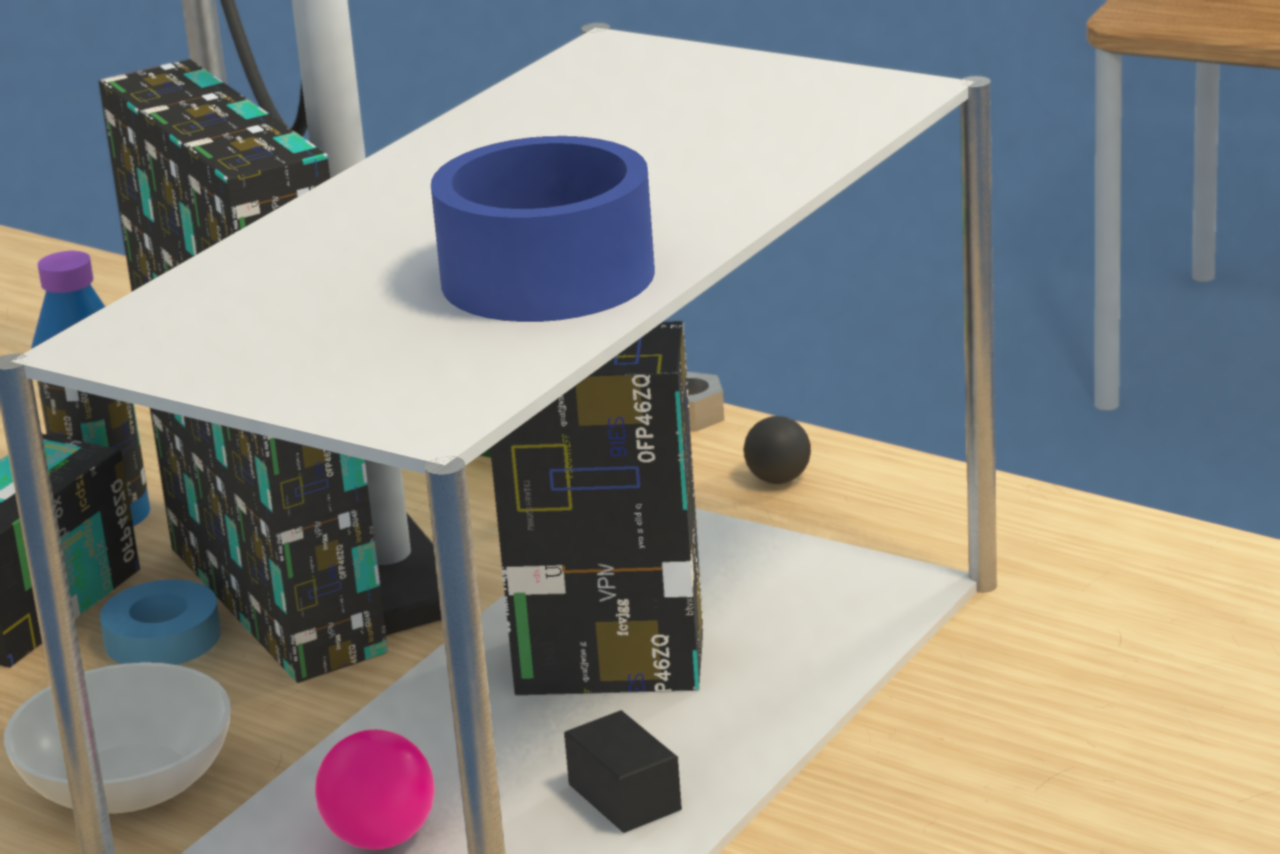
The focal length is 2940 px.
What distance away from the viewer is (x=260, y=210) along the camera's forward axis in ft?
4.74

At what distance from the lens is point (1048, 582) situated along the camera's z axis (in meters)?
1.60

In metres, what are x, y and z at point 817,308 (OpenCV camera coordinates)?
(0.221, -0.148, 3.666)

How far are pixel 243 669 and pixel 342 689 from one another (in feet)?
0.20

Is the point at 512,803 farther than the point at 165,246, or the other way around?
the point at 165,246

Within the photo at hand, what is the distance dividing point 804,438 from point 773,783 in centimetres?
32.5

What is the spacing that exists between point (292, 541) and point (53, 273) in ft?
0.83

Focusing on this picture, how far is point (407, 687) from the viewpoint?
1.53 metres

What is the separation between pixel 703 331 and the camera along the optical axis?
3627 mm

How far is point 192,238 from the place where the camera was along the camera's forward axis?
1503 millimetres

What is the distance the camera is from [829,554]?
5.353 feet

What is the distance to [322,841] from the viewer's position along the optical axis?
141.2 centimetres

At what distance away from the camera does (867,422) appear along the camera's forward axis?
3374mm

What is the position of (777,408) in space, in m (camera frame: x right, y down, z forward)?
(0.160, -0.022, 3.422)

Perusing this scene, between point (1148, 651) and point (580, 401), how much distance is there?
0.33 m

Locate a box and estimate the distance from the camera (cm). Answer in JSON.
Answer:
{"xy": [604, 531], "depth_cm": 147.3}

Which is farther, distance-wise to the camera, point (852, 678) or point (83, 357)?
point (852, 678)
